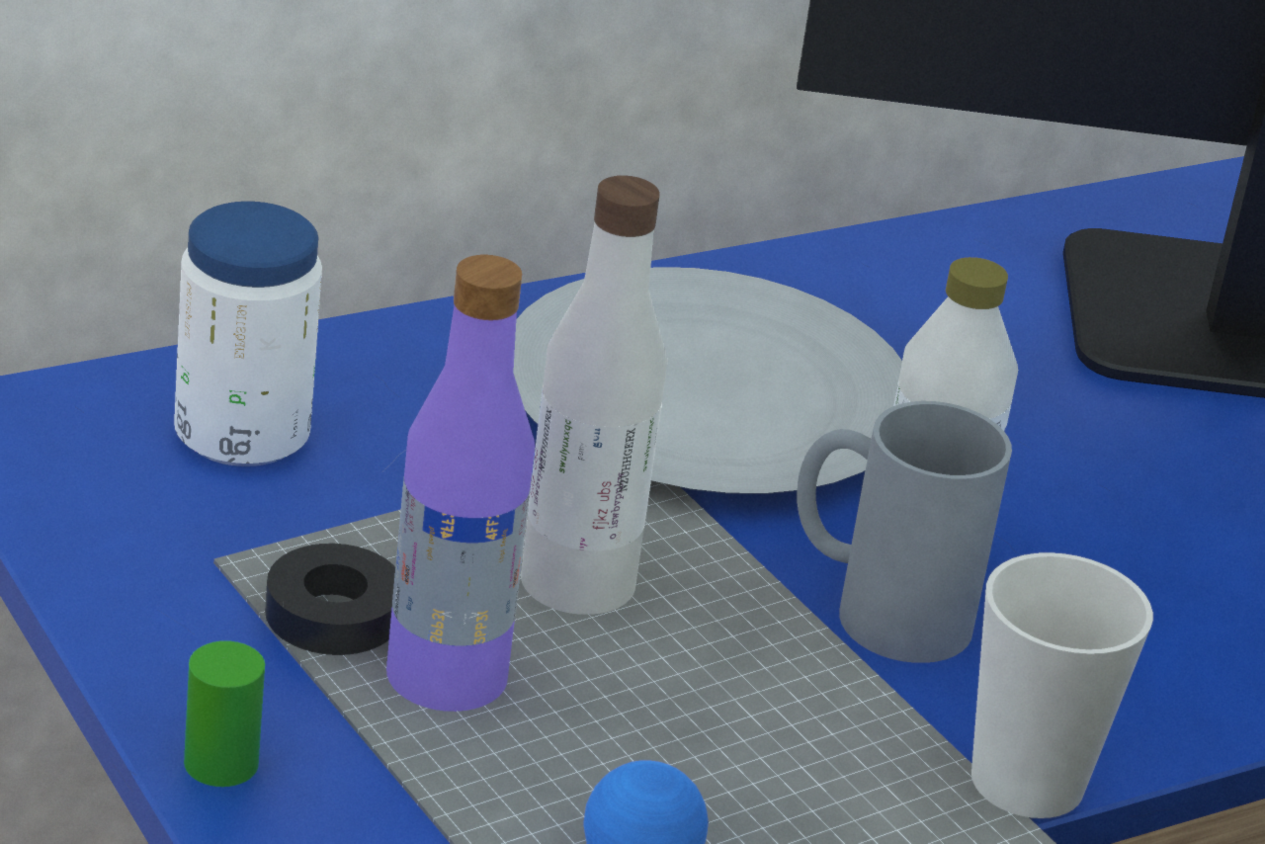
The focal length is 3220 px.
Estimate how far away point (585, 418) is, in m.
1.578
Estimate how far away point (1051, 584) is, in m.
1.547
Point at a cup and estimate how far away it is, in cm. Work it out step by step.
Position in the image: (1050, 686)
Opposite edges: (1052, 817), (1072, 556)
Size in the image = sqrt((1072 - 1052)**2 + (817 - 556)**2) = 262 px
True size ~ 12.6 cm
Distance from the camera = focal length * true size / size in the image = 3220 * 12.6 / 262 = 154.9 cm
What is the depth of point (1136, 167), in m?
2.430
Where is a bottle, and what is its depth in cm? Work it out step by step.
Position in the image: (464, 506)
Opposite edges: (404, 476), (529, 488)
Size in the image = sqrt((529 - 404)**2 + (488 - 476)**2) = 126 px
True size ~ 5.9 cm
Distance from the camera = focal length * true size / size in the image = 3220 * 5.9 / 126 = 150.8 cm
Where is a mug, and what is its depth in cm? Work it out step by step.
Position in the image: (914, 527)
Opposite edges: (865, 647), (918, 401)
Size in the image = sqrt((918 - 865)**2 + (647 - 401)**2) = 252 px
True size ~ 12.9 cm
Distance from the camera = focal length * true size / size in the image = 3220 * 12.9 / 252 = 164.8 cm
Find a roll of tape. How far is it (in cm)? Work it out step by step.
Position in the image: (327, 618)
Opposite edges: (266, 593), (392, 604)
Size in the image = sqrt((392 - 266)**2 + (604 - 593)**2) = 126 px
True size ~ 6.3 cm
Distance from the camera = focal length * true size / size in the image = 3220 * 6.3 / 126 = 161.0 cm
